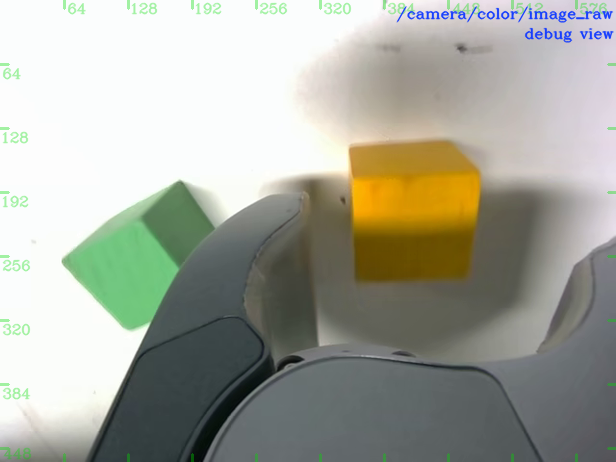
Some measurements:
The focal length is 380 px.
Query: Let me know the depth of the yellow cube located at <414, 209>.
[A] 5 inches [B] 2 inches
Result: [A] 5 inches
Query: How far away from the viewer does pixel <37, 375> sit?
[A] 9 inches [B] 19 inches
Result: [A] 9 inches
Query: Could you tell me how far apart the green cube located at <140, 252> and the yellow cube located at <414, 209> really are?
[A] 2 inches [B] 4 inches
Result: [B] 4 inches
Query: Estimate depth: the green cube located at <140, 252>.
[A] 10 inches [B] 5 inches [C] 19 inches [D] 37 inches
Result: [B] 5 inches
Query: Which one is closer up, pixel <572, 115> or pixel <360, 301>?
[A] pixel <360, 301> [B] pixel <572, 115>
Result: [B] pixel <572, 115>
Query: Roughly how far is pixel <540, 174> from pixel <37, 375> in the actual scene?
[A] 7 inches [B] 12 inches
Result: [B] 12 inches
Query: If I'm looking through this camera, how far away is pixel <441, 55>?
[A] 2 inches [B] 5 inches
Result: [B] 5 inches
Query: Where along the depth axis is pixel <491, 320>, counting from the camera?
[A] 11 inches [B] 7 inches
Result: [B] 7 inches
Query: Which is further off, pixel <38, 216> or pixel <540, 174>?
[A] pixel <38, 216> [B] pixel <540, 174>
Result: [A] pixel <38, 216>
